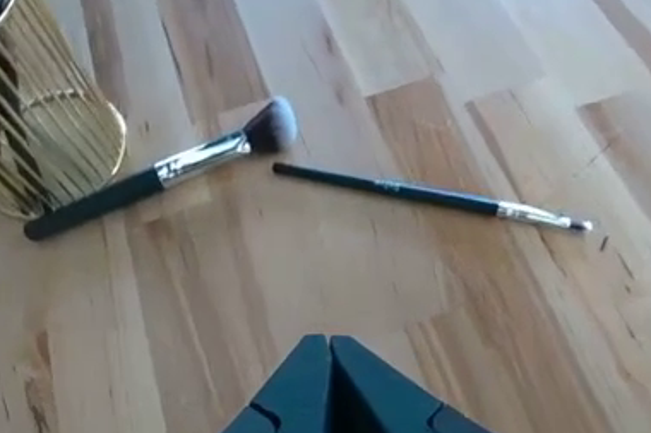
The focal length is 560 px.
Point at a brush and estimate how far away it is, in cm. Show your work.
Location: (266, 134)
Endpoints: (67, 230), (294, 117)
Size in the image = sqrt((294 - 67)^2 + (230 - 117)^2) = 254 px
Actual size: about 12.4 cm
Distance = focal length * actual size / size in the image = 560 * 12.4 / 254 = 27.3 cm
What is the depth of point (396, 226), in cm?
25.0
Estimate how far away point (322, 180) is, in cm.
26.3
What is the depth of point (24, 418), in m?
0.234
